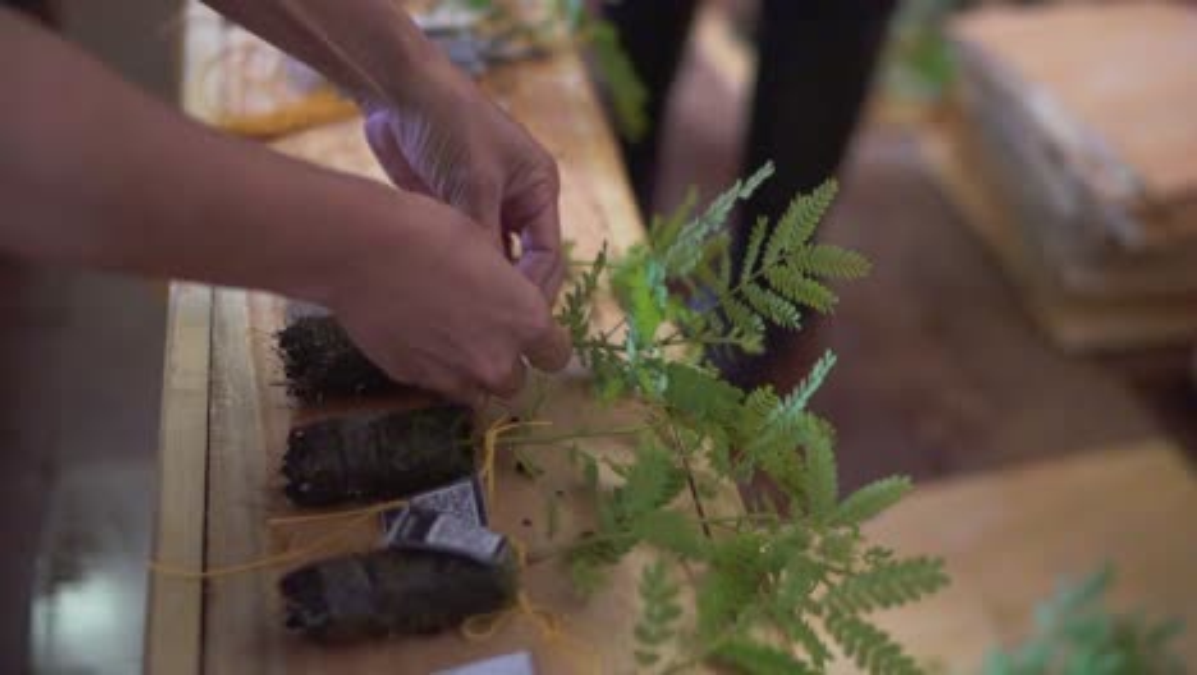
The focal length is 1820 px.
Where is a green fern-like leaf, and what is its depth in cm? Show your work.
Pixel: (888, 586)
Edge pixels: (827, 602), (942, 571)
Size in pixels = sqrt((942 - 827)**2 + (602 - 571)**2) = 119 px
True size ~ 6.0 cm
Distance = focal length * true size / size in pixels = 1820 * 6.0 / 119 = 91.8 cm
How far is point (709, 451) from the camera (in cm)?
103.8
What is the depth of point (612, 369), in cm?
108.3
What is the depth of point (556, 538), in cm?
100.4
